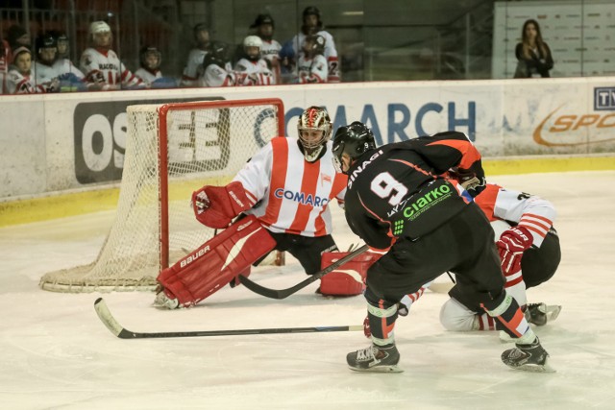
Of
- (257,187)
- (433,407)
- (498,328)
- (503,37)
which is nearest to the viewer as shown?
(433,407)

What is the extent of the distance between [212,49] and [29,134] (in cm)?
336

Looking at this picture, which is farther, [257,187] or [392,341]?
[257,187]

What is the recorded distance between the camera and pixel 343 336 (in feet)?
27.0

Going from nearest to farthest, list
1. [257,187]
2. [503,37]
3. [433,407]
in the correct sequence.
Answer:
[433,407]
[257,187]
[503,37]

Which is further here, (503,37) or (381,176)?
(503,37)

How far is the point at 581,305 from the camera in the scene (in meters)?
9.09

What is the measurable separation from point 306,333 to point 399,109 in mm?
9228

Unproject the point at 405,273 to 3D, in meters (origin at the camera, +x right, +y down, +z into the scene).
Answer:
(0.29, 0.21, 6.72)

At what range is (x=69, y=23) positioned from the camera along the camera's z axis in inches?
593

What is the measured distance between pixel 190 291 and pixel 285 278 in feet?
4.39

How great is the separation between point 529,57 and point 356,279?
953 cm

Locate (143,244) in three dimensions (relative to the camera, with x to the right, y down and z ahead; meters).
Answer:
(-0.76, 0.18, 10.32)

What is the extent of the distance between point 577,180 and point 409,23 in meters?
3.15

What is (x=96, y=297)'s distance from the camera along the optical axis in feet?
31.9

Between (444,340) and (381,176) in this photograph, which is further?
(444,340)

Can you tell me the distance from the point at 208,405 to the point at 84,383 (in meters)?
0.67

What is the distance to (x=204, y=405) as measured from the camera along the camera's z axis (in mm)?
6633

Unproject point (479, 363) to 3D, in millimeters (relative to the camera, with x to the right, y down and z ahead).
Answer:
(576, 530, 7437)

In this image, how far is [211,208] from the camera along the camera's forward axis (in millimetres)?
9484

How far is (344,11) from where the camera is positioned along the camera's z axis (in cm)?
1875

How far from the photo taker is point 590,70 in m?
19.0

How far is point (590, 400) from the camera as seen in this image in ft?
21.6
